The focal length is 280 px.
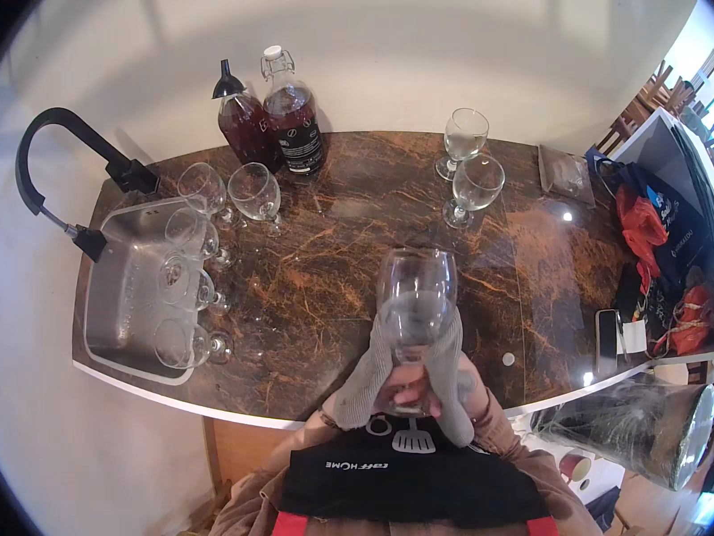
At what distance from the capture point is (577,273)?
0.463 m

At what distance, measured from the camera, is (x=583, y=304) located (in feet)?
1.457

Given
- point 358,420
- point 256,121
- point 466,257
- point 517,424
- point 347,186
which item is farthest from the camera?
point 517,424

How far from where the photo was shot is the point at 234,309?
18.85 inches

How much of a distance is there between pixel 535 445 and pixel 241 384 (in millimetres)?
806

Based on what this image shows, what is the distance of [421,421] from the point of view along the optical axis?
0.317 meters

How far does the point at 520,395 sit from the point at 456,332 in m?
0.326

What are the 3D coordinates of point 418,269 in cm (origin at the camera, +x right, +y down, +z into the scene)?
(6.3, 0.2, 27.9)

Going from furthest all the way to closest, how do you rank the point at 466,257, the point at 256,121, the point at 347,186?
the point at 347,186 → the point at 466,257 → the point at 256,121

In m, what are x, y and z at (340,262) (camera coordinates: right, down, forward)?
(-0.030, -0.010, 0.494)

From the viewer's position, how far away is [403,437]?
266 millimetres

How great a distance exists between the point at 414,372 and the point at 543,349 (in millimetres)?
370

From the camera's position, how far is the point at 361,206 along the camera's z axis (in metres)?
0.522

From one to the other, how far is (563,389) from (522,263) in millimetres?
280

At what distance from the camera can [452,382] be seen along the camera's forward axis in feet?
0.712

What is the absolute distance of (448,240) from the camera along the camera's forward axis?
0.496m

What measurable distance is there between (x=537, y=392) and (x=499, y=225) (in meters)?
0.346

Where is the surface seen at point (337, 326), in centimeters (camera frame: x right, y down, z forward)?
(-3.4, 10.0, 46.5)

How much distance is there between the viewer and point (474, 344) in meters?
0.445

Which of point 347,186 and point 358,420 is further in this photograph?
point 347,186

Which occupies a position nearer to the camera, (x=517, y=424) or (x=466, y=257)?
(x=466, y=257)

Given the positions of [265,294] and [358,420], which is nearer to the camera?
[358,420]

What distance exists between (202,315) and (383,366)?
15.92 inches
